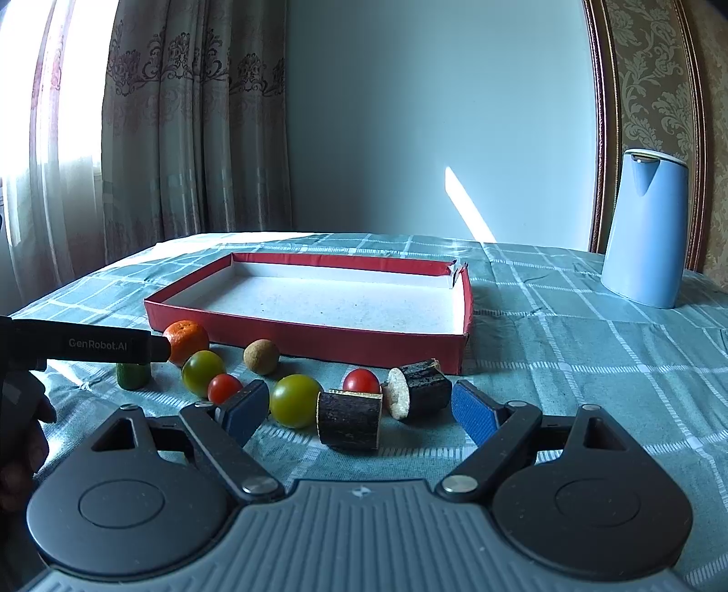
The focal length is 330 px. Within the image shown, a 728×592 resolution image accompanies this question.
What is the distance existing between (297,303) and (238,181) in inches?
40.42

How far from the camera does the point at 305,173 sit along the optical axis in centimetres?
133.7

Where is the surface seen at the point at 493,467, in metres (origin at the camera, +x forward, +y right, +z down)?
(0.061, 0.028, 0.034)

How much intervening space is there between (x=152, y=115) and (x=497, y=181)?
1121 millimetres

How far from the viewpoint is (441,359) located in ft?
0.795

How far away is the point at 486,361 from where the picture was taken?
26.2 centimetres

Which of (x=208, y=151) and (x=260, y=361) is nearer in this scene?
(x=260, y=361)

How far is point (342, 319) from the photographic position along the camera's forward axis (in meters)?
0.336

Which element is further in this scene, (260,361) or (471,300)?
(471,300)

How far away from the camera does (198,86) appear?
877 millimetres

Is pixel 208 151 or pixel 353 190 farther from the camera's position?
pixel 353 190

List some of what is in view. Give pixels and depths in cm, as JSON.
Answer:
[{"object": "green cucumber stub", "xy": [133, 376], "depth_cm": 21.7}, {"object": "blue kettle", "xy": [646, 232], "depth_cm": 34.2}, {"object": "empty red tray", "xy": [319, 335], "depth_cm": 25.5}]

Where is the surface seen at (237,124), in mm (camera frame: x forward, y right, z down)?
(1123, -473, -691)

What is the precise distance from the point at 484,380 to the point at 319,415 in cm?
13.3

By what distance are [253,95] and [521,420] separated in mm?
1404

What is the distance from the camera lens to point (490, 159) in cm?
98.9

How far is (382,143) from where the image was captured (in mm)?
1151

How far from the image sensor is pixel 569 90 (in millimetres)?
765
